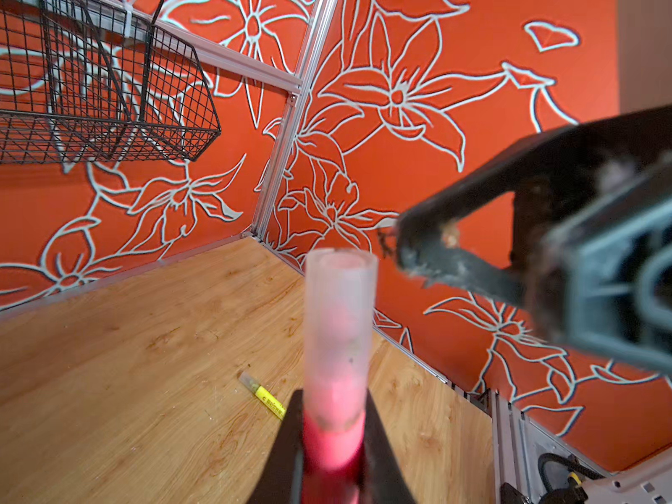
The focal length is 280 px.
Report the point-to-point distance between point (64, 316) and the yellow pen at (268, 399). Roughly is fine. approximately 33 centimetres
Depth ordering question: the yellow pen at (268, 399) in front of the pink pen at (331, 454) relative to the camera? no
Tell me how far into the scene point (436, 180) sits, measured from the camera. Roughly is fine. approximately 62 centimetres
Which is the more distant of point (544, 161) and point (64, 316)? point (64, 316)
